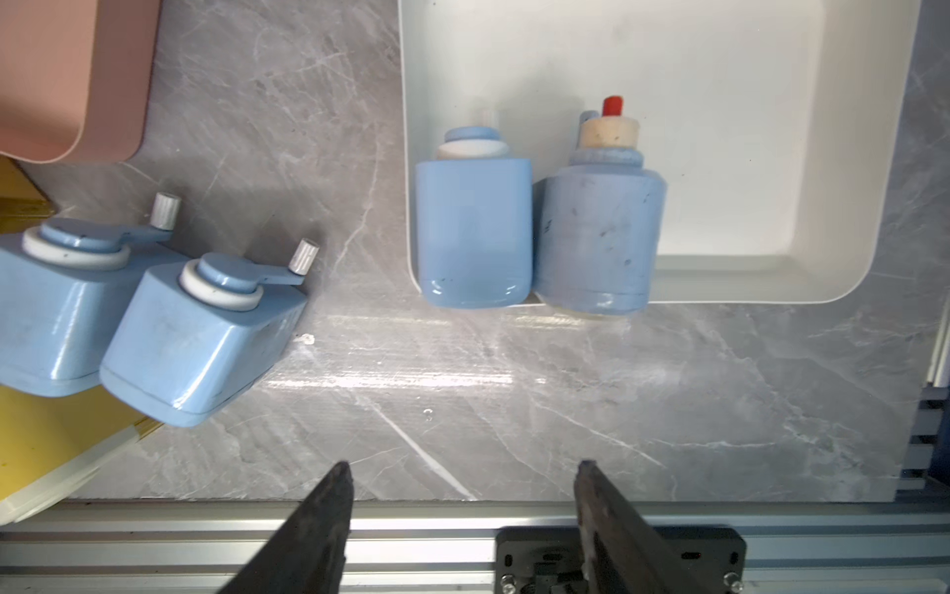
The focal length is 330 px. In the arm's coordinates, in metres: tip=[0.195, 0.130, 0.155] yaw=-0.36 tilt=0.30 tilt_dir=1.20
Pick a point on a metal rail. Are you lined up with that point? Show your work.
Metal rail: pixel (412, 524)
Where the gripper would land: (466, 330)
Gap right in the image ≈ -0.042 m
Gap up in the image ≈ -0.153 m
Image right, in the arm's axes = (cos(yaw), sin(yaw)) = (cos(-0.36), sin(-0.36)) = (0.936, -0.352)
Image up, in the arm's axes = (-sin(yaw), cos(yaw)) = (0.352, 0.936)
Move = gap right × image right + gap up × image up = -0.042 × (0.936, -0.352) + (-0.153) × (0.352, 0.936) = (-0.093, -0.128) m
Goal = tip + move = (0.195, 0.130) + (-0.093, -0.128) = (0.102, 0.002) m
Distance to move = √((-0.093)² + (-0.128)²) = 0.158 m
Lined up (within 0.02 m)? 0.158 ≥ 0.02, so no
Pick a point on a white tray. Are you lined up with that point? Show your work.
White tray: pixel (719, 128)
Where the gripper would land: (466, 330)
Gap right in the image ≈ 0.164 m
Gap up in the image ≈ 0.129 m
Image right, in the arm's axes = (cos(yaw), sin(yaw)) = (cos(-0.36), sin(-0.36)) = (0.936, -0.352)
Image up, in the arm's axes = (-sin(yaw), cos(yaw)) = (0.352, 0.936)
Move = gap right × image right + gap up × image up = 0.164 × (0.936, -0.352) + 0.129 × (0.352, 0.936) = (0.199, 0.063) m
Goal = tip + move = (0.195, 0.130) + (0.199, 0.063) = (0.394, 0.193) m
Distance to move = √(0.199² + 0.063²) = 0.209 m
Lined up (within 0.02 m)? 0.209 ≥ 0.02, so no
